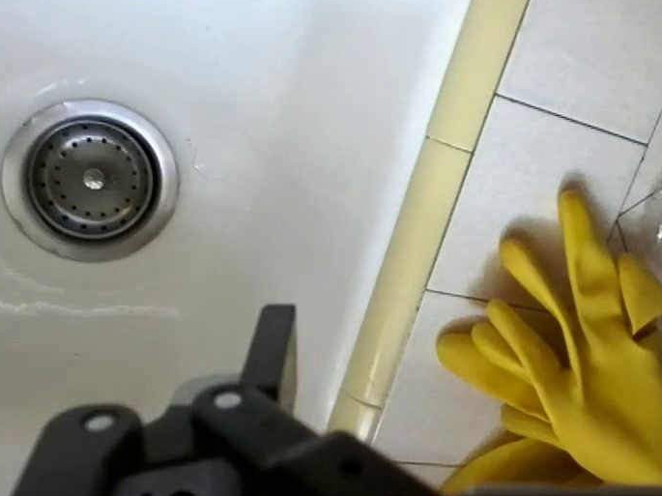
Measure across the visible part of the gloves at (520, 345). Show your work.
Actual size ≈ 12.4 cm
Edge pixels: (437, 350), (659, 339)
Size in the image = √((659 − 437)² + (350 − 339)²) = 222 px
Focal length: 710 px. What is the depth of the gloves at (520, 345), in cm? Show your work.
Distance from the camera = focal length × actual size / size in the image = 710 × 12.4 / 222 = 39.7 cm
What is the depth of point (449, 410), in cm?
42.6
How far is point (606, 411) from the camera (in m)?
0.377
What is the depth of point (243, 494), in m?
0.114
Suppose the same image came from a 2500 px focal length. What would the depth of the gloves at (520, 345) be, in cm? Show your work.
Distance from the camera = focal length × actual size / size in the image = 2500 × 12.4 / 222 = 139.6 cm
